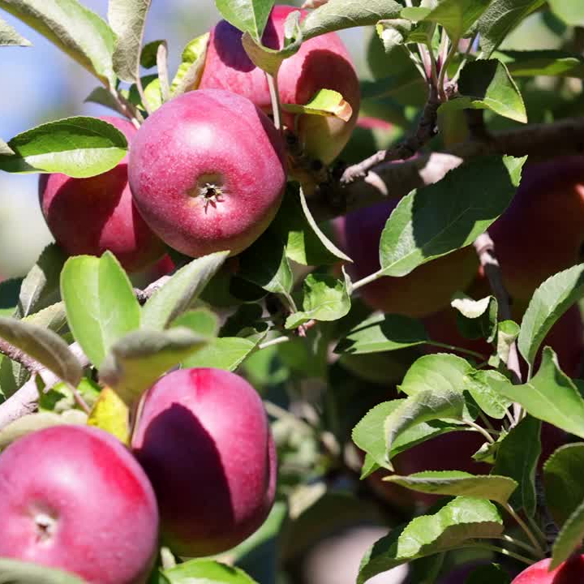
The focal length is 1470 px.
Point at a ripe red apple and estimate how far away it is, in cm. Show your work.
Position in the image: (206, 458)
Edges: (194, 369), (219, 551)
Size in pixels = sqrt((219 - 194)**2 + (551 - 369)**2) = 184 px
True size ~ 6.9 cm
Distance = focal length * true size / size in pixels = 1470 * 6.9 / 184 = 55.1 cm
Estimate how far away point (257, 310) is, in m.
0.701
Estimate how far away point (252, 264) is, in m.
0.678
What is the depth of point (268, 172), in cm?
63.2
